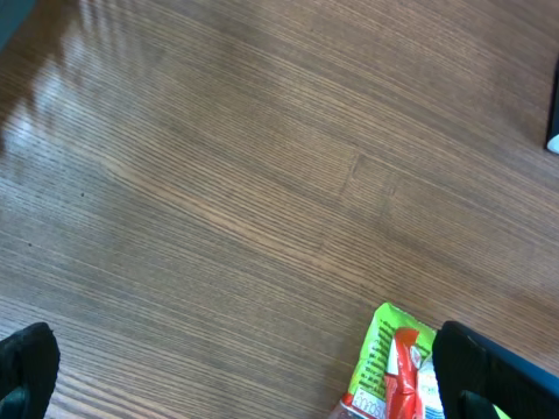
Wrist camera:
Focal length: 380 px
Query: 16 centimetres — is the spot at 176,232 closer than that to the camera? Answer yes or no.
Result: No
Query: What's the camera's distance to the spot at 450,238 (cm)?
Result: 30.8
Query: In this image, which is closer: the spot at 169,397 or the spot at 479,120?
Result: spot at 169,397
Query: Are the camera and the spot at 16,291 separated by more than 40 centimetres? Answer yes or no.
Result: No
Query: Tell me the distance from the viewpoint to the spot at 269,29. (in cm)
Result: 29.0
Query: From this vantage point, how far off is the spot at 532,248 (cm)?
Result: 32.7
